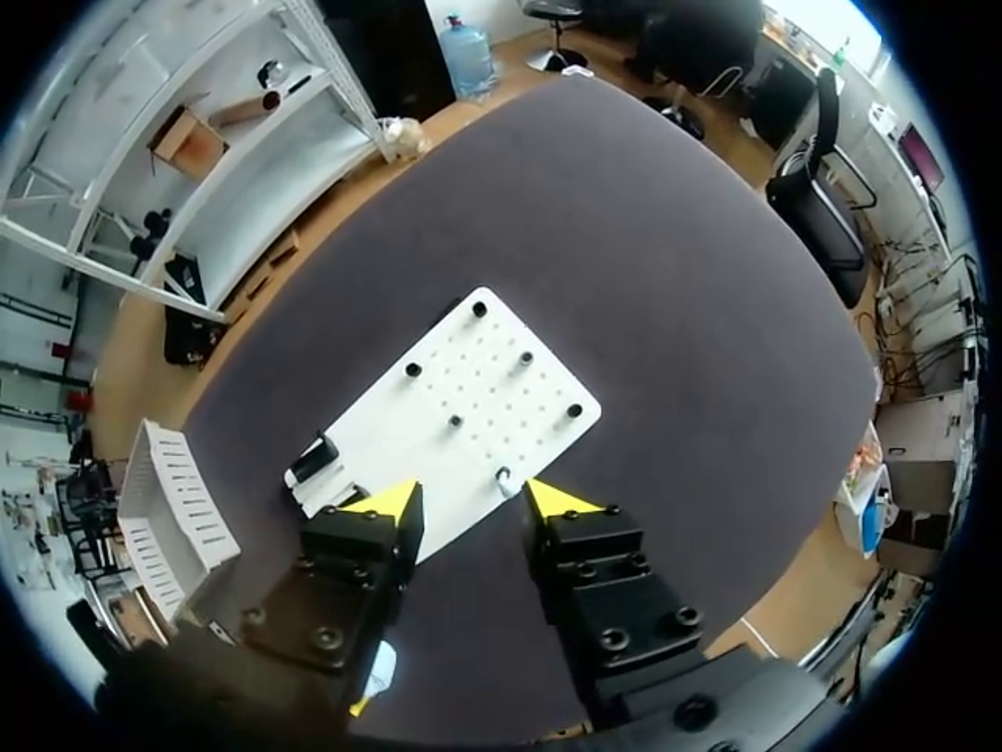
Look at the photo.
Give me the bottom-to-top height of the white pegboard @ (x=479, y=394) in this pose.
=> It's 0.016 metres tall.
